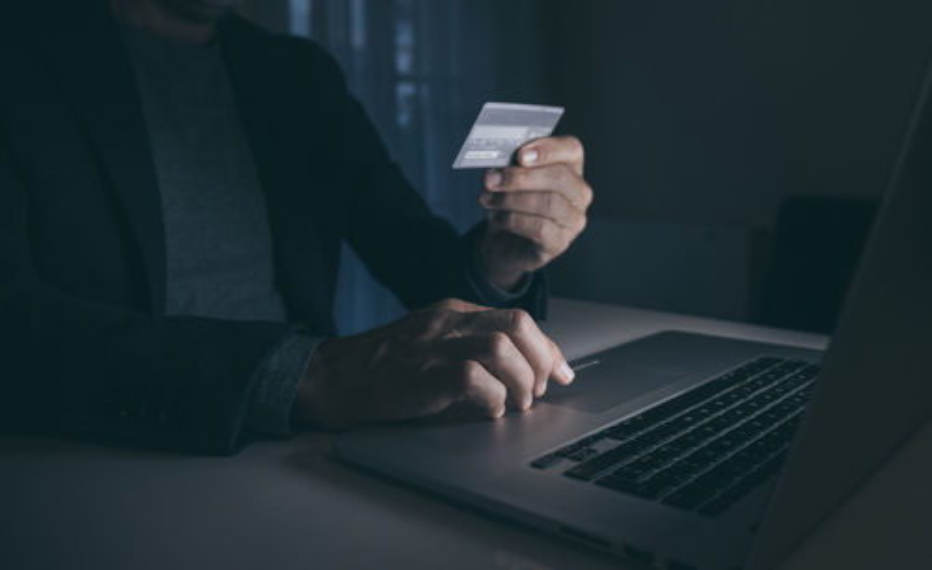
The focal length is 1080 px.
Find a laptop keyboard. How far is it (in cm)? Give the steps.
Pixel: (699, 438)
Opposite edges: (539, 468), (808, 401)
Size in pixels = √((808 − 539)² + (468 − 401)²) = 277 px
Actual size ≈ 16.0 cm
Depth = focal length × actual size / size in pixels = 1080 × 16.0 / 277 = 62.4 cm
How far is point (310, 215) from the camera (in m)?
1.210
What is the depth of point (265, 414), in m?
0.677
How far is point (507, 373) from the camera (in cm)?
66.9
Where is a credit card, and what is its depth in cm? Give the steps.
Pixel: (506, 133)
Opposite edges: (453, 161), (561, 107)
Size in pixels = √((561 − 453)² + (161 − 107)²) = 121 px
Actual size ≈ 9.0 cm
Depth = focal length × actual size / size in pixels = 1080 × 9.0 / 121 = 80.3 cm
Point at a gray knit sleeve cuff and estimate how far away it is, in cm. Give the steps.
Pixel: (280, 386)
Opposite edges: (260, 433), (301, 334)
Size in pixels = √((301 − 260)² + (433 − 334)²) = 107 px
Actual size ≈ 6.7 cm
Depth = focal length × actual size / size in pixels = 1080 × 6.7 / 107 = 67.6 cm
